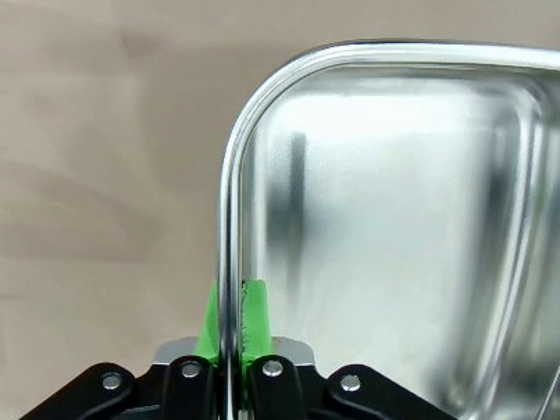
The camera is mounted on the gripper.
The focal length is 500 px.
How far away from the viewer does the surface at x=256, y=27 sit in metres? Tell me briefly.
Roughly 0.321 metres from the viewpoint.
Let me know the depth of the surface at x=478, y=17. Give it in metres. Tell me briefly.
Around 0.343 metres.
Could you estimate how far the surface at x=78, y=360 is from the camera in metres? Tell me briefly.
Around 0.363 metres.
